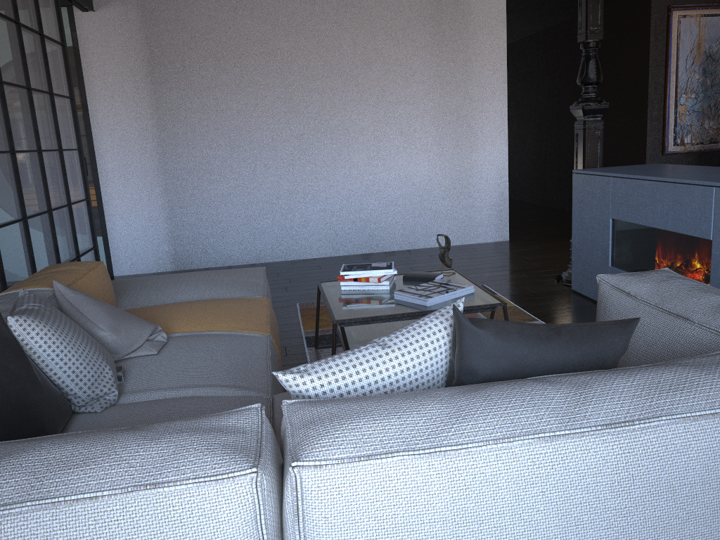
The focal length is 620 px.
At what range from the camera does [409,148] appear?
6.12m

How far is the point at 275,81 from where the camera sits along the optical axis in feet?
19.1

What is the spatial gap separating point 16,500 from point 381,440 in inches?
22.8

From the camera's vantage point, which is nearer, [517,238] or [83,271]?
[83,271]

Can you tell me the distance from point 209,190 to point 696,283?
4805 mm

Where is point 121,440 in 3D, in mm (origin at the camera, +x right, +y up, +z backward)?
(-410, -287, -1075)

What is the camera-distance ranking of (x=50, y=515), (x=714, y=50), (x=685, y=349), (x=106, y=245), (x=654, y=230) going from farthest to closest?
(x=714, y=50) > (x=106, y=245) > (x=654, y=230) > (x=685, y=349) > (x=50, y=515)

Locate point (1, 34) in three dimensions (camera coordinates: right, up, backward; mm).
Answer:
(-1995, 1334, -3465)

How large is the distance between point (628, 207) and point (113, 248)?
4521mm

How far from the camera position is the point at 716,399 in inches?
44.5

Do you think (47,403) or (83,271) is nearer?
(47,403)

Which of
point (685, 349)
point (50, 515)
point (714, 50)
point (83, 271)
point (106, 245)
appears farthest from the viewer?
point (714, 50)

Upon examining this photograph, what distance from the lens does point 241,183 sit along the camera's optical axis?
5.95m

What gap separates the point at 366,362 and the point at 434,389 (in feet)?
0.52

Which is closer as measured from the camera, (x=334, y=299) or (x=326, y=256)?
(x=334, y=299)

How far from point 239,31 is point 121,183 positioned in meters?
1.77

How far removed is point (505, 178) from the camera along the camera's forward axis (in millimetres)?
6332

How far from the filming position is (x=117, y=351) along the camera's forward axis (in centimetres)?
219

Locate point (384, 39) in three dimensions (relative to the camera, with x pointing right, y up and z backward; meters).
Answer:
(0.23, 2.21, -5.88)

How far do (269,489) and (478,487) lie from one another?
347 millimetres

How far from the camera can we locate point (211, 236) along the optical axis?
601 centimetres

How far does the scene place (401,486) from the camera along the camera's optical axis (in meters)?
1.02

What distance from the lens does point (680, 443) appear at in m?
1.09
